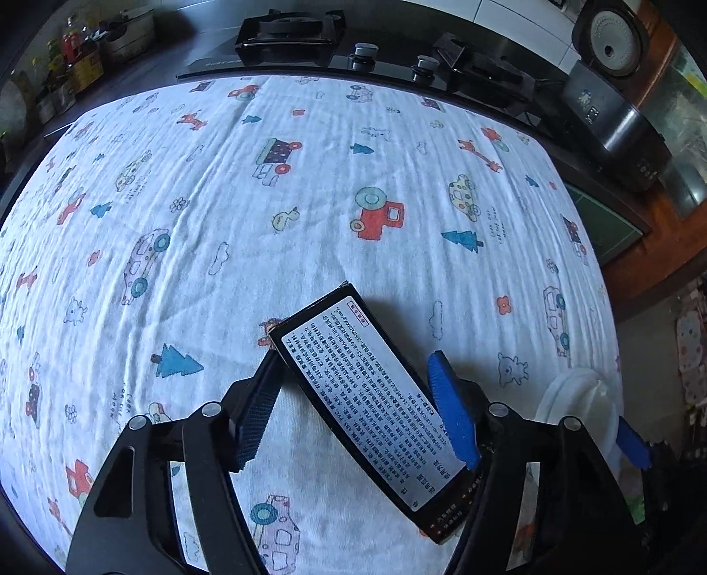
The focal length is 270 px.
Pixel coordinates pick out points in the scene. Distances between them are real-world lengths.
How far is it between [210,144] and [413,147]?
17.2 cm

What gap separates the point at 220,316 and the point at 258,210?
2.72 inches

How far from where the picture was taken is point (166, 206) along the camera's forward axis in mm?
149

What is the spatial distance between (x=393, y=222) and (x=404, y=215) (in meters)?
0.010

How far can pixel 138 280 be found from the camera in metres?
0.124

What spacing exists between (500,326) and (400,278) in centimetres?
6.8

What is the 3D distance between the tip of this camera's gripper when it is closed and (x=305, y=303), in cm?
3.6

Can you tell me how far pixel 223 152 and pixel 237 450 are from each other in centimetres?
20.1

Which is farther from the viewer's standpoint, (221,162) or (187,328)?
(221,162)

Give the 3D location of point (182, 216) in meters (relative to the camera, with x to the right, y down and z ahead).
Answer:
(-0.112, -0.044, 0.147)

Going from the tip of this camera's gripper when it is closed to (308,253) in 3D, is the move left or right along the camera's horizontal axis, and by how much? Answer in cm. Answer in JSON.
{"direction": "left", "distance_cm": 2.6}

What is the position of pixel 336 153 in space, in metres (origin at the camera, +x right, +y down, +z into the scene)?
(-0.015, -0.100, 0.189)

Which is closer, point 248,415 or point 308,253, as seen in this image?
point 248,415

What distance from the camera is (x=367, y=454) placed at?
93 millimetres

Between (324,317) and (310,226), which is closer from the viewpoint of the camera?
(324,317)

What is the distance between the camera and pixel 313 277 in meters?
0.142

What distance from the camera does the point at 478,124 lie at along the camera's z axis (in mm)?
260

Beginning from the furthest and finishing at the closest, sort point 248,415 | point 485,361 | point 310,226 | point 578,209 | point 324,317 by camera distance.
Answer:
point 578,209, point 310,226, point 485,361, point 324,317, point 248,415

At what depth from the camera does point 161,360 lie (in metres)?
0.109

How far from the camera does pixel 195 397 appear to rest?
0.106 m

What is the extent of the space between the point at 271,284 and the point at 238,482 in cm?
10.1

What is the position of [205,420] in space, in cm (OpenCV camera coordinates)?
(-4.5, 4.1, 6.6)

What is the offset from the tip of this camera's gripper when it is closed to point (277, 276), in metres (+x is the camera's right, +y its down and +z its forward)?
(-0.041, -0.040, 0.009)

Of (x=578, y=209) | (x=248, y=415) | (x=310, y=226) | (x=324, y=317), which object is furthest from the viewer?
(x=578, y=209)

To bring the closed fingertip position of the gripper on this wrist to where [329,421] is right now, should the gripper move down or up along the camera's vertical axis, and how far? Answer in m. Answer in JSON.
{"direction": "down", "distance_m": 0.018}

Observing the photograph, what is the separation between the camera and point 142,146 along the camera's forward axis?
175mm

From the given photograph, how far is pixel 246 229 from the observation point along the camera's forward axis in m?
0.149
